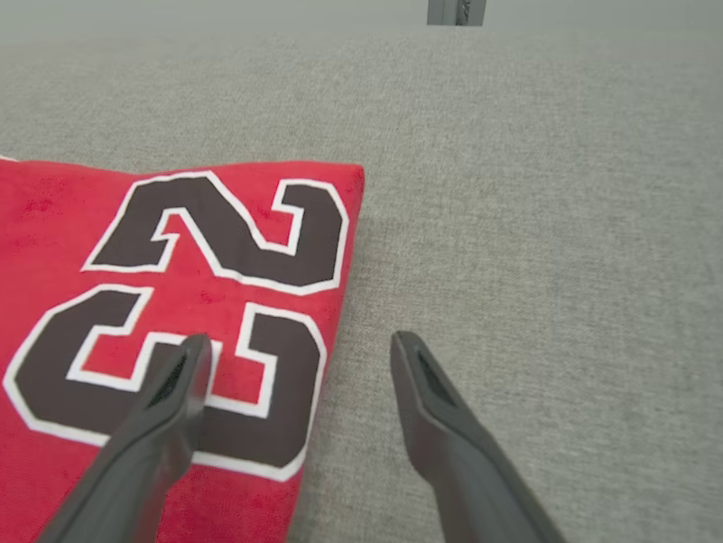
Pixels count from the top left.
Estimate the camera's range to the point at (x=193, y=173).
about 14.9 centimeters

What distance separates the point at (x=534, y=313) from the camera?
about 14.9 centimeters

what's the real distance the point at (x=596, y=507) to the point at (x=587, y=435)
about 1.8 centimeters

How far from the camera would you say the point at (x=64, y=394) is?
about 9.7 centimeters

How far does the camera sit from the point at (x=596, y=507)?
about 11.5 centimeters

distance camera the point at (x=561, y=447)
about 12.4 centimeters

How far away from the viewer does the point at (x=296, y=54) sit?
about 28.3 centimeters

